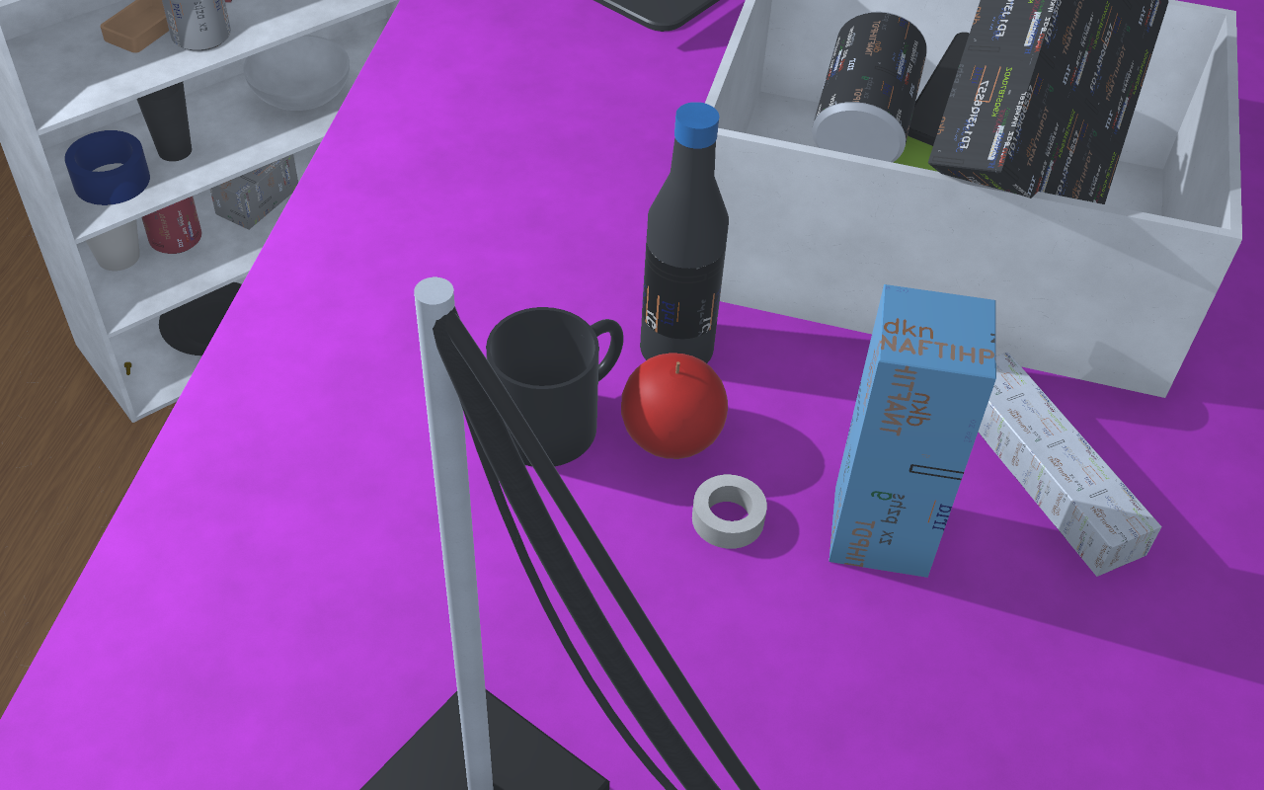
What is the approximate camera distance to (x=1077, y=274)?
1058 millimetres

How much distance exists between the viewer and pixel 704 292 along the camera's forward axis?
1060 millimetres

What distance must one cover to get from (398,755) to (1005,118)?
59.5 cm

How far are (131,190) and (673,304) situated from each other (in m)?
1.13

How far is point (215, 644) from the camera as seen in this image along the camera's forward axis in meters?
0.94

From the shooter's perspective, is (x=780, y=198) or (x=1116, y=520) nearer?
(x=1116, y=520)

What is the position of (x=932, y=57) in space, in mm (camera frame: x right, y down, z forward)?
(276, -309, 1291)

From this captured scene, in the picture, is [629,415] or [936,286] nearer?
[629,415]

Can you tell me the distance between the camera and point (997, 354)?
113.8 centimetres

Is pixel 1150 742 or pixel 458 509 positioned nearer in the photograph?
pixel 458 509

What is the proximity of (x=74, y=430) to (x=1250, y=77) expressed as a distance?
1.67m

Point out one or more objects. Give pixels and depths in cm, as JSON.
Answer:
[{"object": "bottle", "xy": [685, 244], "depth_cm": 101.8}, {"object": "mug", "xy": [554, 360], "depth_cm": 107.9}]

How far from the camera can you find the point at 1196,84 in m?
1.24

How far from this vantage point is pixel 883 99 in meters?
1.08

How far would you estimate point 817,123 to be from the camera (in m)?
1.10

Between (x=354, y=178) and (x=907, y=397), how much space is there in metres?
0.61

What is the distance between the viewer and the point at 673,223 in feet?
3.32

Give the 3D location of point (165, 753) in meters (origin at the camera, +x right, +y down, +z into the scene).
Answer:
(-0.295, 0.227, 0.889)
